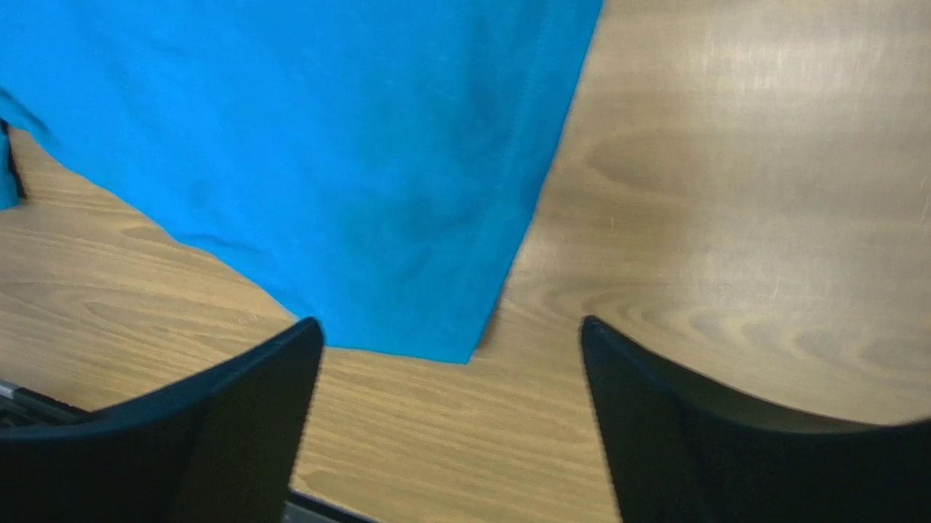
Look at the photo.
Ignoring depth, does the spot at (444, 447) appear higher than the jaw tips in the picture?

No.

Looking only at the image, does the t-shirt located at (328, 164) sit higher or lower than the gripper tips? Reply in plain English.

In the image, the t-shirt located at (328, 164) appears higher than the gripper tips.

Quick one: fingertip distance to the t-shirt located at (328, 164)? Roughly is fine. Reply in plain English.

Around 14cm to the t-shirt.

